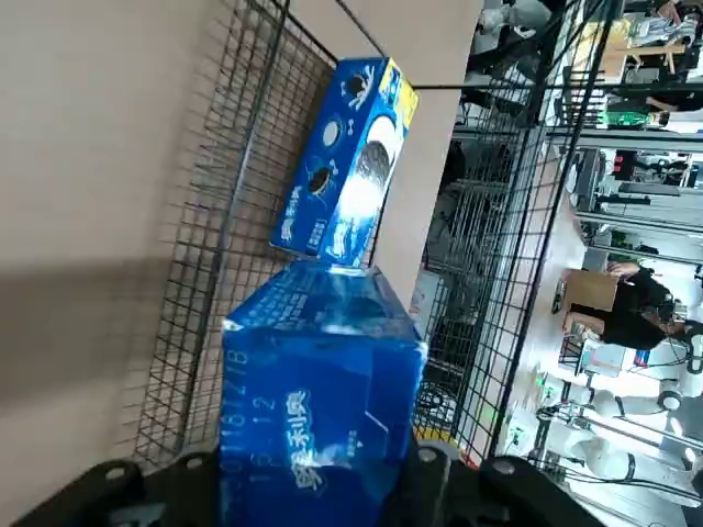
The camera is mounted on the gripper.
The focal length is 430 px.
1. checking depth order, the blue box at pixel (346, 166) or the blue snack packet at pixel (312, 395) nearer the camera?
It looks like the blue snack packet is nearer.
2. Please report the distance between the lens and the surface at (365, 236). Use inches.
Approximately 14.3 in.
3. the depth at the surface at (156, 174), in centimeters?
About 26.4 cm from the camera.
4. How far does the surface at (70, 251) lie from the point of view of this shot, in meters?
I'd say 0.232 m.
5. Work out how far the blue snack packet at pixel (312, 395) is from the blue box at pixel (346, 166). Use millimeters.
Close to 262 mm.
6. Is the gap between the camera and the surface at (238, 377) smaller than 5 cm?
no
